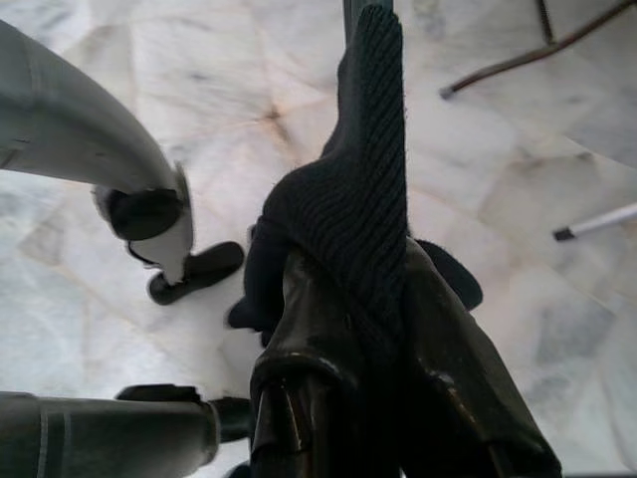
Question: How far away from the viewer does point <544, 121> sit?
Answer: approx. 93 cm

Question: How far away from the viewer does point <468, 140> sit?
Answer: approx. 91 cm

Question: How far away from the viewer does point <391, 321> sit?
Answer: approx. 6 cm

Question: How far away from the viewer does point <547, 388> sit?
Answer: approx. 74 cm

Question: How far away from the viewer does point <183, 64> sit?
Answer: approx. 95 cm

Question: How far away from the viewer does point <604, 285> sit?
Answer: approx. 82 cm

